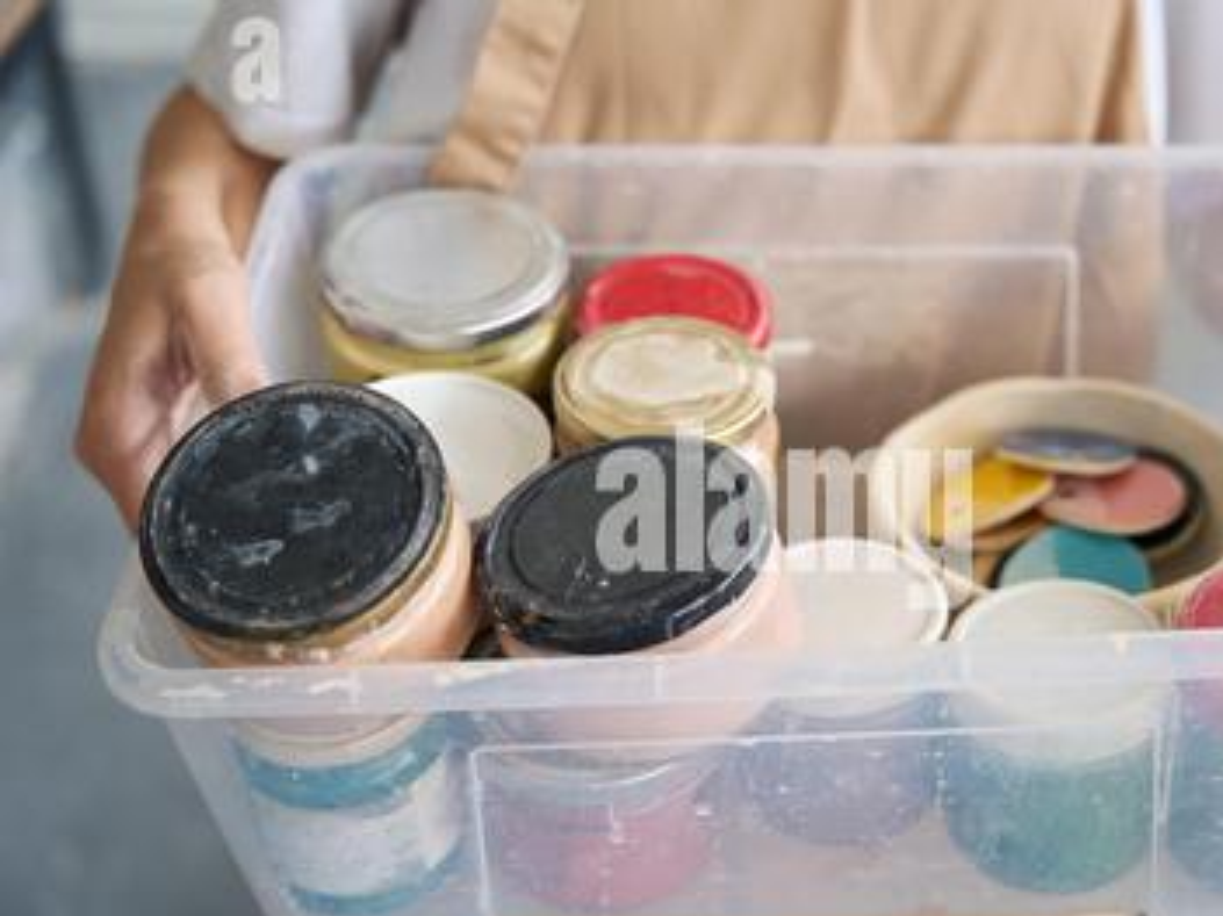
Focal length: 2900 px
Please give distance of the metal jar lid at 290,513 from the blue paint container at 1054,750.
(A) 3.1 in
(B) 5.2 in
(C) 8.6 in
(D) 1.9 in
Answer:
C
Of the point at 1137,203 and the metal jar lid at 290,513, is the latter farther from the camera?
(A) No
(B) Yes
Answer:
A
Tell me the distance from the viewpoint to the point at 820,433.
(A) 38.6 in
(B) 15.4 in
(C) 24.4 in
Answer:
A
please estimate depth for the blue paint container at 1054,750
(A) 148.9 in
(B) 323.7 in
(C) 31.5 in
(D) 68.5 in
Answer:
C
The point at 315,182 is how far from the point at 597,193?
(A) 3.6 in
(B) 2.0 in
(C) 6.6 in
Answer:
A
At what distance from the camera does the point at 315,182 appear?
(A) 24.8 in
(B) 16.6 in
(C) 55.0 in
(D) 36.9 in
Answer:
D
